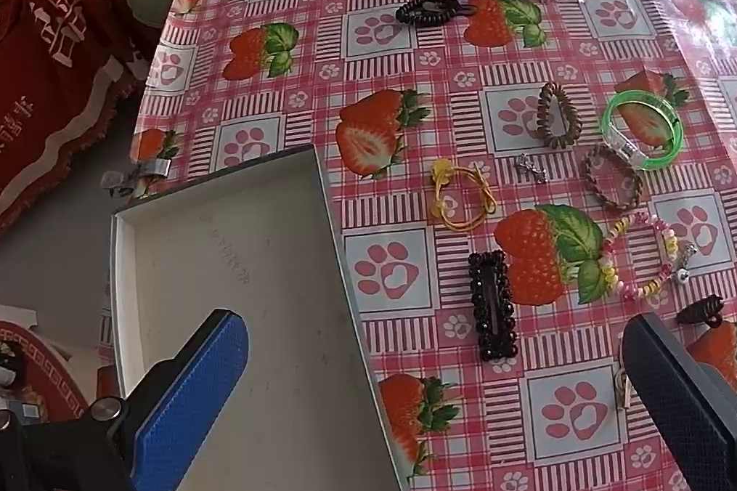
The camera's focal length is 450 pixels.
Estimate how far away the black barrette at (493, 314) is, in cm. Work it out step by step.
Physical size ≈ 8.1 cm
Endpoints: (485, 252), (500, 360)
Size in pixels = √((500 − 485)² + (360 − 252)²) = 109 px
Distance = focal length × physical size ÷ size in pixels = 450 × 8.1 ÷ 109 = 33.4 cm
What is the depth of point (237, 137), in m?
0.398
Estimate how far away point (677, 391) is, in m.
0.079
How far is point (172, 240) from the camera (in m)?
0.352
